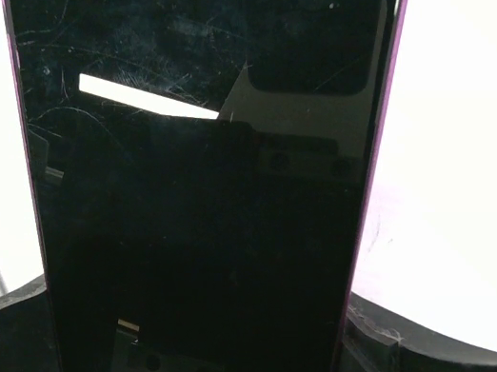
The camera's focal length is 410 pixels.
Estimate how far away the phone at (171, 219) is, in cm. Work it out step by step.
True size ≈ 6.5 cm
Opposite edges: (41, 219), (361, 219)
Apparent size = 361 - 41 = 320 px
Depth = focal length × true size / apparent size = 410 × 6.5 / 320 = 8.3 cm
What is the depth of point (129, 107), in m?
0.075
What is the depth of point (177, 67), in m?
0.071
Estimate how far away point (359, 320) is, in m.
0.090
